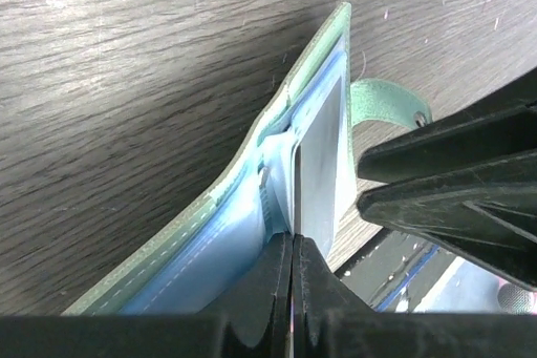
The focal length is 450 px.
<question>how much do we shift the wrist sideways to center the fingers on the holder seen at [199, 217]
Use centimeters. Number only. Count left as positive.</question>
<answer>2.0</answer>
